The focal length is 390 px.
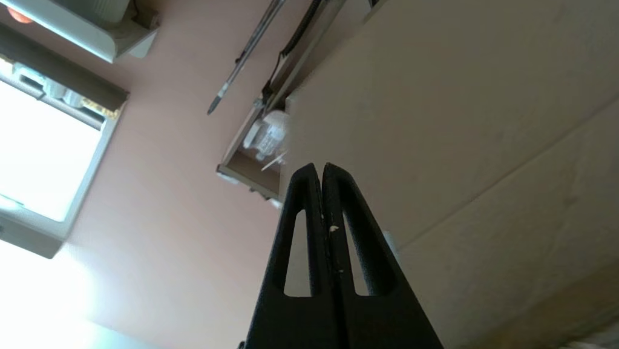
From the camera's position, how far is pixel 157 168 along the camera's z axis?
5.122 feet

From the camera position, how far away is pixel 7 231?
5.329ft

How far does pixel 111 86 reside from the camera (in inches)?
56.32

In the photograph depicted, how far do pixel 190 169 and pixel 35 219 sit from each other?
74.8cm

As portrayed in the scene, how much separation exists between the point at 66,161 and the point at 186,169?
0.498m

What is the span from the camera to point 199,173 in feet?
5.177

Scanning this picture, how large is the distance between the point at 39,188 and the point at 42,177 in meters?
0.054

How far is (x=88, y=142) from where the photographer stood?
151.2 cm

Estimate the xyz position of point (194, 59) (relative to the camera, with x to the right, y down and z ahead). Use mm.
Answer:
(-414, -412, 1387)

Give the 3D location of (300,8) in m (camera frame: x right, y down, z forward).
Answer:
(-0.033, -0.550, 1.317)

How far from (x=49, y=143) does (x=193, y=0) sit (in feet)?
2.716

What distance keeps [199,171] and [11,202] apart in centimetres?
84.1

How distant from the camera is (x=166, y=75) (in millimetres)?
1411

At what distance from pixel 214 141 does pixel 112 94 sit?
0.412m

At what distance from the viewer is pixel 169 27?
133.8cm

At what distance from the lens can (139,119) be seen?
147.6 cm

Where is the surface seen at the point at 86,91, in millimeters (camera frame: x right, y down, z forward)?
(-811, -300, 1376)

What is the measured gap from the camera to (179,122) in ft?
4.871
